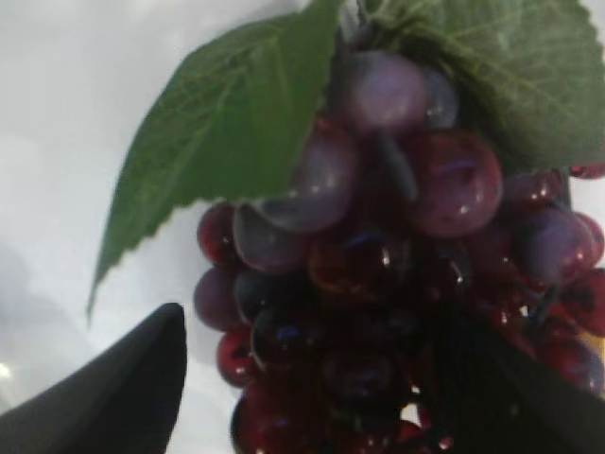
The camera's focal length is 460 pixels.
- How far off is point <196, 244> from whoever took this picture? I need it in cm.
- 13.8 cm
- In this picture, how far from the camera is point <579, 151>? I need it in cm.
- 9.6 cm
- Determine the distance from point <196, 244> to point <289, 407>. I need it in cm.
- 5.9 cm
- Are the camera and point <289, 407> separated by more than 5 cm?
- Yep
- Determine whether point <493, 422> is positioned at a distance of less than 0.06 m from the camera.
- Nope
